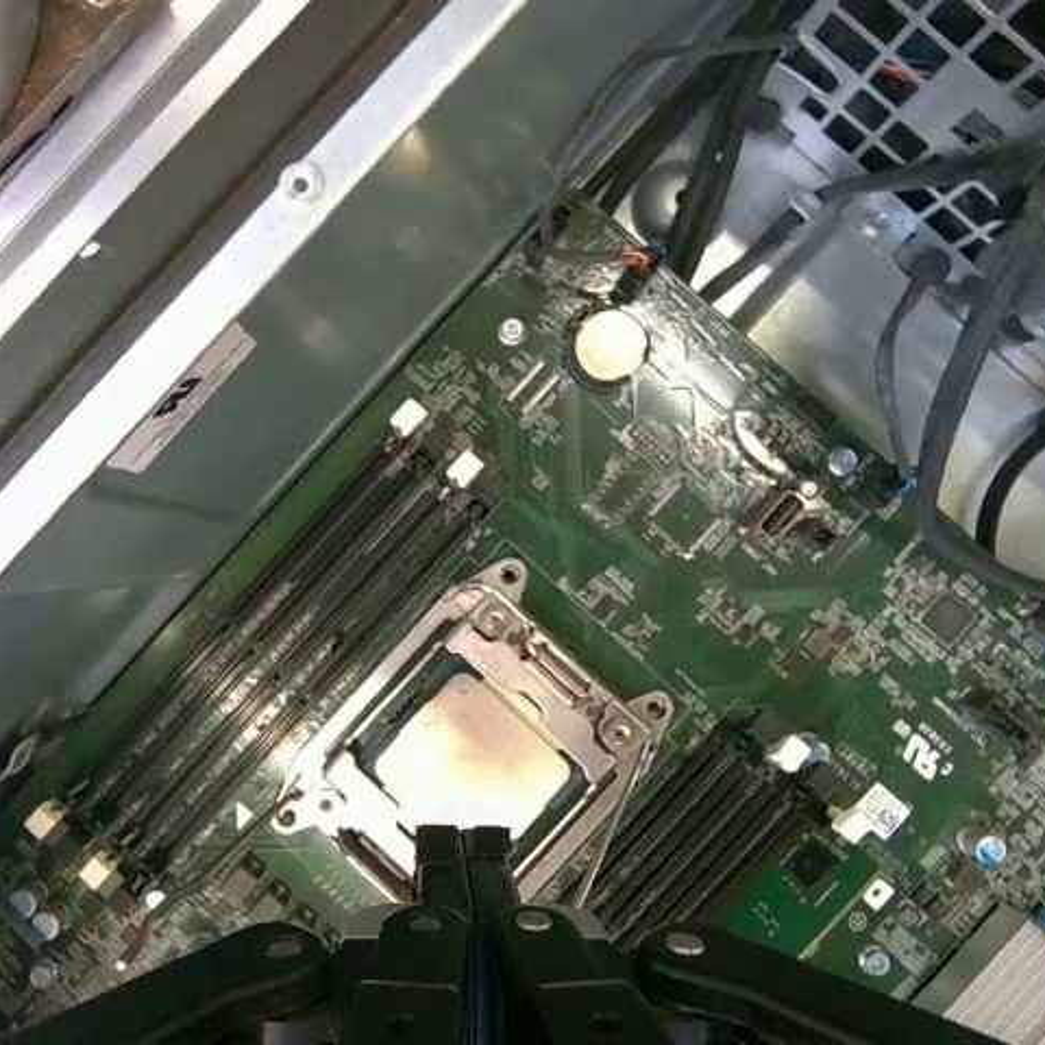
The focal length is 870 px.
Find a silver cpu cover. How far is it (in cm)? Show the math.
Location: (480, 723)
Endpoints: (373, 874), (572, 657)
Apparent size = √((572 - 373)² + (874 - 657)²) = 294 px
Actual size ≈ 8.2 cm
Depth = focal length · actual size / apparent size = 870 · 8.2 / 294 = 24.3 cm
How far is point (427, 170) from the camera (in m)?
0.14
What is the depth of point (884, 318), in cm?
25.8
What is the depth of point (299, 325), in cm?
15.6
